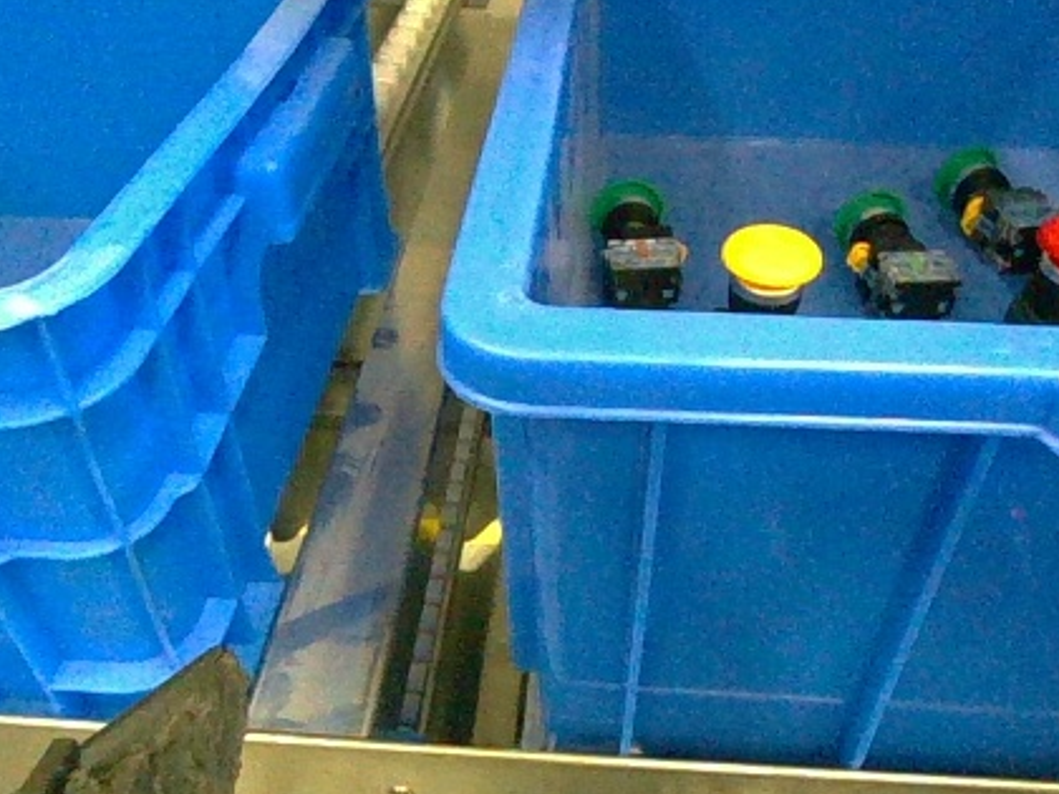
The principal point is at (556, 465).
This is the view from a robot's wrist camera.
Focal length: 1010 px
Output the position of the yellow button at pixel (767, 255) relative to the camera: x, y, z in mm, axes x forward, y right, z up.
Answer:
(436, 91, 90)
